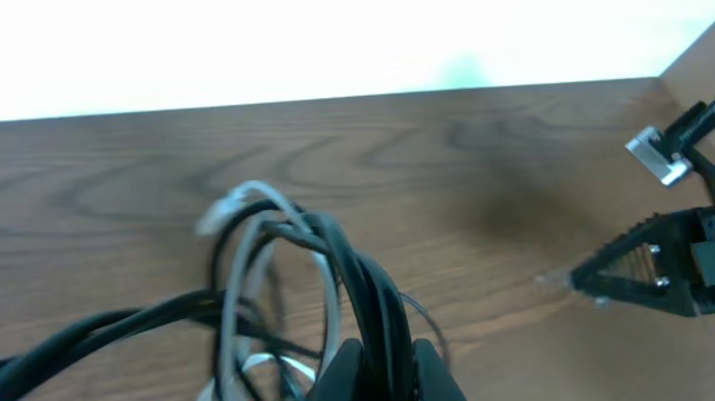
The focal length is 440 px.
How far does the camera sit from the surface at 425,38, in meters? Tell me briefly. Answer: 0.551 metres or so.
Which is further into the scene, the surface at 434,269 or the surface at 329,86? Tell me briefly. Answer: Looks like the surface at 329,86.
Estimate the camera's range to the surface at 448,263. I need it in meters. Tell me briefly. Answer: Estimated at 0.499 metres.
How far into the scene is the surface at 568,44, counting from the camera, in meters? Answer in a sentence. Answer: I'd say 0.665 metres.
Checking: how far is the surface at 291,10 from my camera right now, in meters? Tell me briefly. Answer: Approximately 0.454 metres.
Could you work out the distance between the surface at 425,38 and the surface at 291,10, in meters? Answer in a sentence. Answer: They're about 0.180 metres apart.
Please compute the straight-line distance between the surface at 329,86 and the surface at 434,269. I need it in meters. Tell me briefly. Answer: 0.265 metres or so.
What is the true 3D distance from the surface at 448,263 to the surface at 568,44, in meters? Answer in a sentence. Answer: It comes to 0.419 metres.
